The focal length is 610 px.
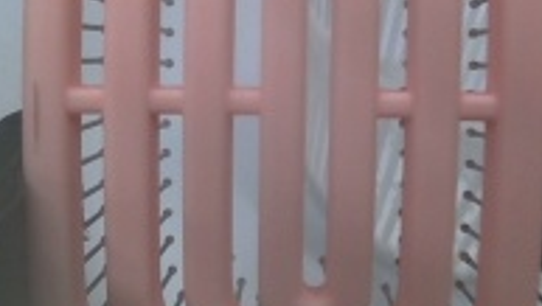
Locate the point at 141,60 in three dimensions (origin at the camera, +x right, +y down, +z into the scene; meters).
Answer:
(-0.015, -0.011, 0.071)

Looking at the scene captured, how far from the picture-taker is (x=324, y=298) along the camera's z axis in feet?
0.241

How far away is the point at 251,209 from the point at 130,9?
0.211 meters

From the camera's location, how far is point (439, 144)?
69 millimetres

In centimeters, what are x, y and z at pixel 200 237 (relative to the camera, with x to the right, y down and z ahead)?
(-0.8, 1.0, 7.2)

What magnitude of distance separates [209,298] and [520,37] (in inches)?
1.83

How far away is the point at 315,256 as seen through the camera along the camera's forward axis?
26.1 centimetres

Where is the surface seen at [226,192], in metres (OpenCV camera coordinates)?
(-0.005, 0.004, 0.072)

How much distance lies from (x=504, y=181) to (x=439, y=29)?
1.9 cm

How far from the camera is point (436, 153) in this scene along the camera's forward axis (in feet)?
0.228

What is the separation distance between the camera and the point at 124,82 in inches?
2.77

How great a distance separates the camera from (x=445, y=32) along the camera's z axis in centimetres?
6.9

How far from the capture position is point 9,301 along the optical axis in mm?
72

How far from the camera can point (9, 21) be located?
0.347m

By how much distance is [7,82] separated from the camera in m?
0.317
